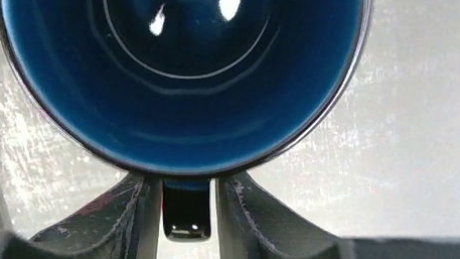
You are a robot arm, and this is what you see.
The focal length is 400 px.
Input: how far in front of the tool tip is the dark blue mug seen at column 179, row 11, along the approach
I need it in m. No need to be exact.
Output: 0.05 m more.
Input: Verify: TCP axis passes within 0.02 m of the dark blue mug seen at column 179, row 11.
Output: No
